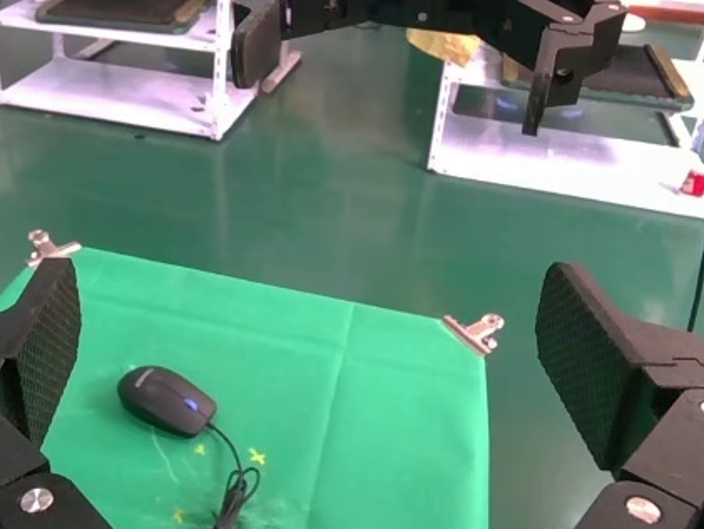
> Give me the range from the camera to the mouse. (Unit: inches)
28.5 in
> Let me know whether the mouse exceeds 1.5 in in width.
yep
